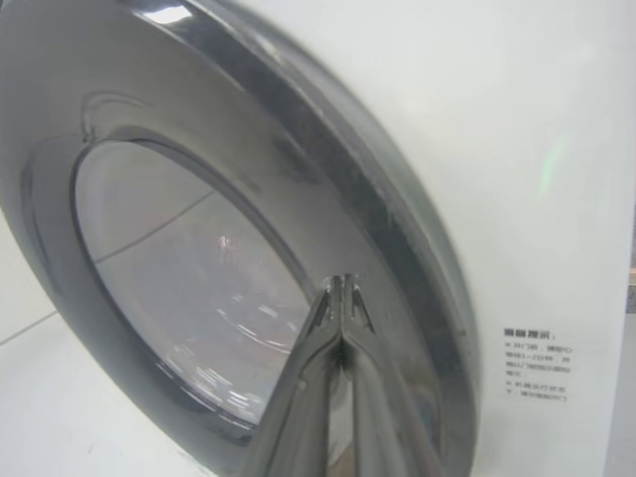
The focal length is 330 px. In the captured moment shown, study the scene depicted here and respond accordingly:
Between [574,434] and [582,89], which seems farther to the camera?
[574,434]

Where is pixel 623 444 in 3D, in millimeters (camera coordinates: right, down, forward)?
(504, 341, 483)

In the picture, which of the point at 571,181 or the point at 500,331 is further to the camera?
the point at 500,331

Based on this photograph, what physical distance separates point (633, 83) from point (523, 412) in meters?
0.159

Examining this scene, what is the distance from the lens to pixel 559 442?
0.161 metres

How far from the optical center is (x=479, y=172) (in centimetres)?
12.3

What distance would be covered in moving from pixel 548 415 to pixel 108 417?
122.5 cm

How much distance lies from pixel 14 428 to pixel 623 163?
1.645 m

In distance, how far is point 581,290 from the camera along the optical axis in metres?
0.123

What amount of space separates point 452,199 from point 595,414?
12.8 cm

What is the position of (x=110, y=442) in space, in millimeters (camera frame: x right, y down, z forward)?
(-570, 560, 913)

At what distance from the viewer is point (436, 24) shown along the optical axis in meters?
0.108

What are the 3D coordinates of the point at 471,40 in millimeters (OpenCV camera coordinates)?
(51, -67, 105)

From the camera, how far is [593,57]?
0.299ft

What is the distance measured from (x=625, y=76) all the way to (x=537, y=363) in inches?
4.87

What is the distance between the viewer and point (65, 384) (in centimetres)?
126.4

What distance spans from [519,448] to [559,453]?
0.067 ft

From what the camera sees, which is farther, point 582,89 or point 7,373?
point 7,373

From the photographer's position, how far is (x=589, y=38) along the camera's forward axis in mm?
89

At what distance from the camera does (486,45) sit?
0.103 meters

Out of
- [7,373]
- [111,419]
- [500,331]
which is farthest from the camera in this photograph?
[7,373]

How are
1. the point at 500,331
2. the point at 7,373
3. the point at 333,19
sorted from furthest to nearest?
1. the point at 7,373
2. the point at 500,331
3. the point at 333,19

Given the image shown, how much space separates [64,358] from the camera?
1.460 m
